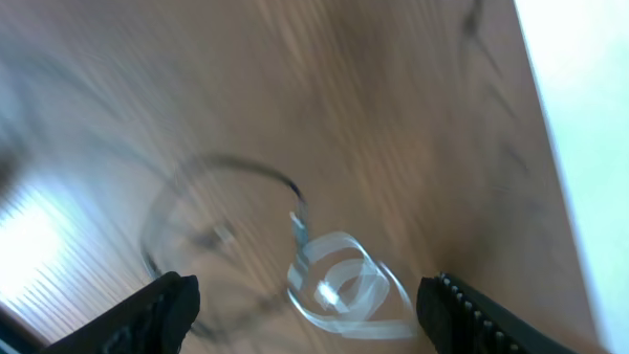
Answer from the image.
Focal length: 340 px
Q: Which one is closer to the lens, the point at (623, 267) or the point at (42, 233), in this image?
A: the point at (42, 233)
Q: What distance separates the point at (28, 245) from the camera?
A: 32.3 centimeters
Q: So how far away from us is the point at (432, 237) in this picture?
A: 53.1 centimeters
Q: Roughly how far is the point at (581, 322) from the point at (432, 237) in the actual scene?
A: 53.2 centimeters
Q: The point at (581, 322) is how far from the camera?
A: 76.7 centimeters
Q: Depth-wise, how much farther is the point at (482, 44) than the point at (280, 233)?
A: 6.7 centimeters
